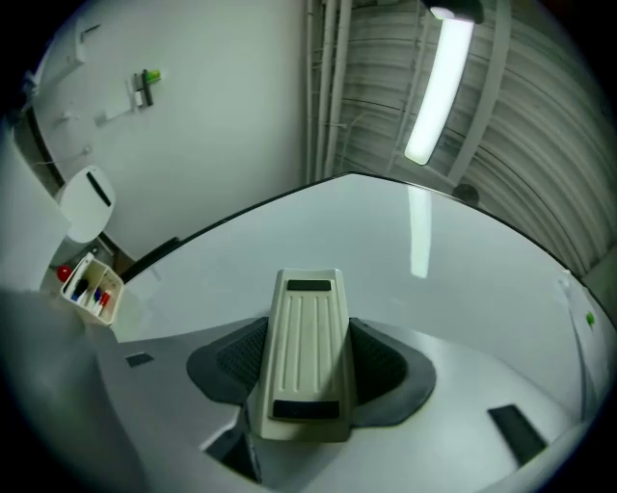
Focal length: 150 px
### How far into the scene is the surface at [406, 176], counting from the camera?
126.7 centimeters

### how far between the surface at [351, 323] and the surface at [406, 176]
171.7 centimeters

### Looking at this photo, what's the depth of the surface at [226, 130]?
107.2 centimeters

### Okay, the surface at [176, 212] versus the surface at [359, 348]: which one's closer to the camera?
the surface at [359, 348]

